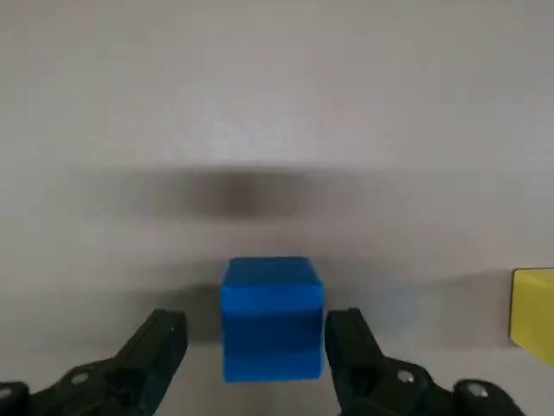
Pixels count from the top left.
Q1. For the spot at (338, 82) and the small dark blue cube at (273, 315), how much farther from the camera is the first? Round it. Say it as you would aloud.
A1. four centimetres

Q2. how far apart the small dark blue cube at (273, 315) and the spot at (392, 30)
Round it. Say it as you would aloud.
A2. seventeen centimetres

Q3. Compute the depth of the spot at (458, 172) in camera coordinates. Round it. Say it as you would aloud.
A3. twenty-one centimetres

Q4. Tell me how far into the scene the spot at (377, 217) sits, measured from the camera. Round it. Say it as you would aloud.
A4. twenty-one centimetres

